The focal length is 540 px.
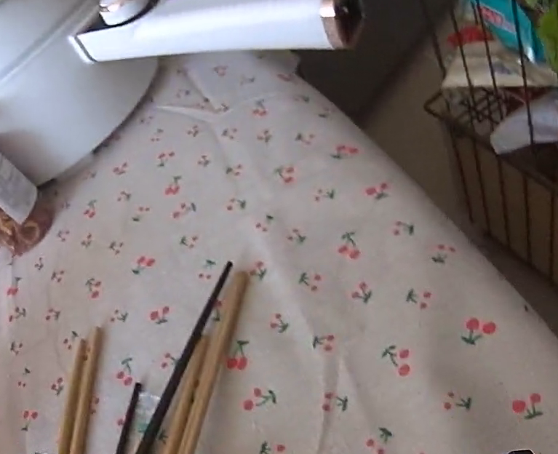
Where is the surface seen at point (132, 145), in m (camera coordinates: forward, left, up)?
(0.445, 0.123, 0.071)

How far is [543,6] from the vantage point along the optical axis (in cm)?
17.6

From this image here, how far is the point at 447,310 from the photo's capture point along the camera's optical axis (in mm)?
256

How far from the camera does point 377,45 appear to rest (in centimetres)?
77.5

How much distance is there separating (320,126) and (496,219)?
0.26 metres

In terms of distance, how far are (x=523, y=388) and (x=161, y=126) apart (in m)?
0.34

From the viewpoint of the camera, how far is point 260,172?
36.9 centimetres

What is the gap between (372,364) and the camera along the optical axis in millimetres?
256

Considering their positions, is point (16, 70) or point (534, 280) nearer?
point (16, 70)

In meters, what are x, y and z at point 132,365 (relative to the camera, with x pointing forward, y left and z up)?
(0.312, 0.089, -0.082)

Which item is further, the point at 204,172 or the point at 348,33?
the point at 204,172

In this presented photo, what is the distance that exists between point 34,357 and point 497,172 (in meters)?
0.41

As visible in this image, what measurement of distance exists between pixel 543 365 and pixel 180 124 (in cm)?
32.9

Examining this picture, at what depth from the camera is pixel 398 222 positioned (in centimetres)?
30.2

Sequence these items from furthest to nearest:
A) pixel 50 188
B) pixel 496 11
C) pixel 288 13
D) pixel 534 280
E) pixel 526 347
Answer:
pixel 534 280 → pixel 50 188 → pixel 496 11 → pixel 288 13 → pixel 526 347

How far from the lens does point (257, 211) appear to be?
13.69 inches

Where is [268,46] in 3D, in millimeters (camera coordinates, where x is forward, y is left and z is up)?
(318, 7, 110)

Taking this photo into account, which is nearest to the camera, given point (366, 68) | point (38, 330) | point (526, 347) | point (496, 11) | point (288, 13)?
point (526, 347)

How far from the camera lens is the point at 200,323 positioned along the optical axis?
305 mm

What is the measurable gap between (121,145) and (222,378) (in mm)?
250

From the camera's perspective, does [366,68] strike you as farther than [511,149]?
Yes

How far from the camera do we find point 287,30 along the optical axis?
11.74 inches

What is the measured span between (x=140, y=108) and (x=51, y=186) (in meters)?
0.11
